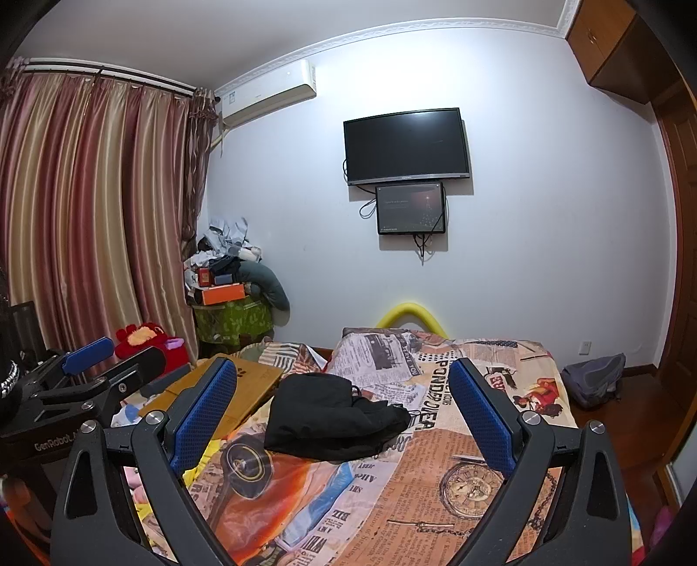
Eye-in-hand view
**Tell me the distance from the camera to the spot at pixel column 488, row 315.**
4.7 feet

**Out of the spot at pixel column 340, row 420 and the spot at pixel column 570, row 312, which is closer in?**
the spot at pixel column 340, row 420

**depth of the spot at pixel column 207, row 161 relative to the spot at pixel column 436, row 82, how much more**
2.4 feet

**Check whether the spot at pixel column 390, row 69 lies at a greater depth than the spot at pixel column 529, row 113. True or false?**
true

